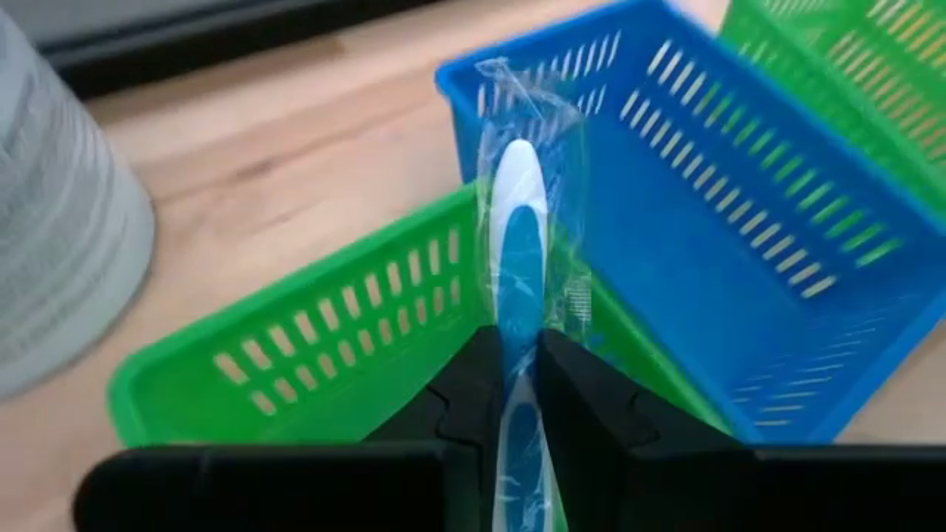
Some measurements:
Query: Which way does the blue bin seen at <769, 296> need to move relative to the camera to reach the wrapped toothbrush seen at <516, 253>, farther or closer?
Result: closer
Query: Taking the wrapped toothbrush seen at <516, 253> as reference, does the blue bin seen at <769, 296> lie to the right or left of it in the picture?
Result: right
